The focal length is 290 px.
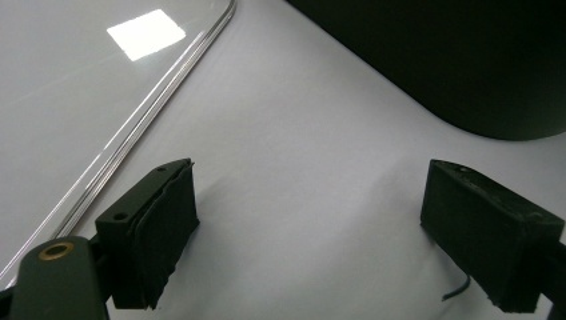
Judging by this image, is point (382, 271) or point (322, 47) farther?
point (322, 47)

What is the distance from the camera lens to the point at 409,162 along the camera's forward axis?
0.376ft

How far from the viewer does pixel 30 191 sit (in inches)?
4.28

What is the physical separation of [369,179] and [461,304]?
49mm

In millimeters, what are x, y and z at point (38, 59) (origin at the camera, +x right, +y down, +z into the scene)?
(-121, -50, 142)

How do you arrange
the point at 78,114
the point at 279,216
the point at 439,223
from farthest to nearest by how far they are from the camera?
the point at 78,114 > the point at 279,216 > the point at 439,223

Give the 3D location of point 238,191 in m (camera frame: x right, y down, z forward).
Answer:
(-0.017, 0.012, 0.108)

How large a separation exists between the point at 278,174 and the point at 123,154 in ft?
0.207

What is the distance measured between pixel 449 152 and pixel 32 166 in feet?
0.546

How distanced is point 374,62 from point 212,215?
0.322ft

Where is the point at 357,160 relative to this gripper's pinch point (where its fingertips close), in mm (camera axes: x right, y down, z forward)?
(20, -7, 1)

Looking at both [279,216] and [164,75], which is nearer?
[279,216]

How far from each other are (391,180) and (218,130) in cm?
7.2

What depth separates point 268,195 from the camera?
4.23 inches

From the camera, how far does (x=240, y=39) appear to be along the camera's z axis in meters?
0.147

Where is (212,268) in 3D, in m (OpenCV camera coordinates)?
(-0.023, 0.036, 0.096)

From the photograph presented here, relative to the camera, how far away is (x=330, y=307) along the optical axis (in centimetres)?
9.0

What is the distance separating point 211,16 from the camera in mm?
156

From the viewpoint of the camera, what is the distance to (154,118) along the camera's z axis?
124 mm

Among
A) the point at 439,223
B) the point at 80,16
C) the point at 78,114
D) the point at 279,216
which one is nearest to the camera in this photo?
the point at 439,223

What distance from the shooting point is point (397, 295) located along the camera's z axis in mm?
92

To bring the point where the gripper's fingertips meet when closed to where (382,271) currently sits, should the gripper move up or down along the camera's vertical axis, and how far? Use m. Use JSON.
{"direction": "down", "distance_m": 0.029}

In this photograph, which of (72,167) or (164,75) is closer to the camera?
(72,167)

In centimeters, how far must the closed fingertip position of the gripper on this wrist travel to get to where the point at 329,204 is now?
1.3

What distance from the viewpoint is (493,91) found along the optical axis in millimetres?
101

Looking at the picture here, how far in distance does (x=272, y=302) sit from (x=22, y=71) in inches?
6.18

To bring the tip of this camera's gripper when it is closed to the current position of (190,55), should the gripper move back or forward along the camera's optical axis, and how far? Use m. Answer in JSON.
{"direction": "forward", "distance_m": 0.028}
